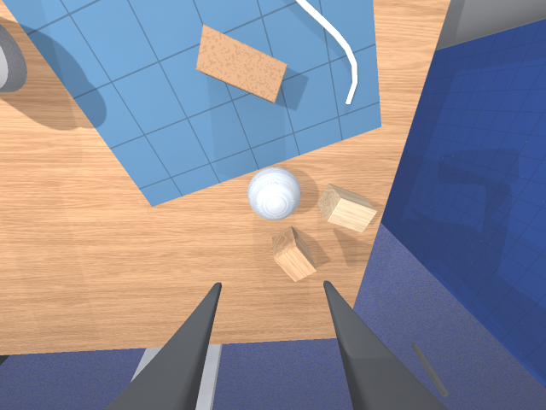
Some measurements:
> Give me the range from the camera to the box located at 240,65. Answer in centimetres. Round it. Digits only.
15
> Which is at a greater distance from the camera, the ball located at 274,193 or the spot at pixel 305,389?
spot at pixel 305,389
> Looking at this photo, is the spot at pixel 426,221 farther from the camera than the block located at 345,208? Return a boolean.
True
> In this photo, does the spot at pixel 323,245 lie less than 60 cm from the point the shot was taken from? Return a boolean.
True
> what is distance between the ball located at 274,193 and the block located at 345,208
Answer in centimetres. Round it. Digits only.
8
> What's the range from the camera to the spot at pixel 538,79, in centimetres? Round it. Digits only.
35
